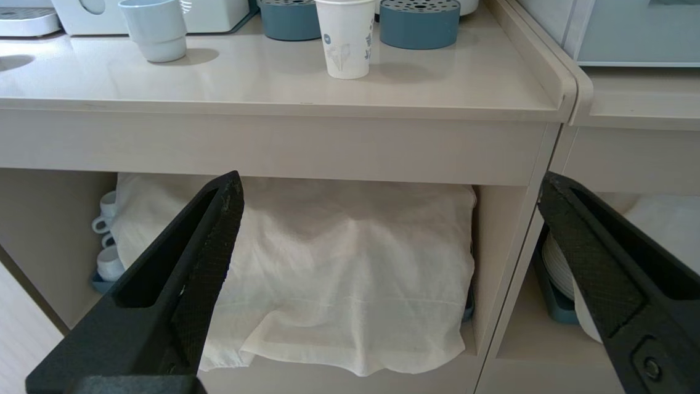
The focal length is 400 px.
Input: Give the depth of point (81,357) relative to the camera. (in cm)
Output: Roughly 7.4 centimeters from the viewpoint.
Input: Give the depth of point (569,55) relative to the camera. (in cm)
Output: The camera is 48.2 centimeters from point (569,55).
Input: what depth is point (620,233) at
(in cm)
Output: About 10.5 centimeters.
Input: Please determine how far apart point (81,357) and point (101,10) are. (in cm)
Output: Estimated: 74.3 centimeters.
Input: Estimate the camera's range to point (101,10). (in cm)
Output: 64.5 centimeters, roughly.
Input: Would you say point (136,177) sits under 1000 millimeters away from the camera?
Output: yes
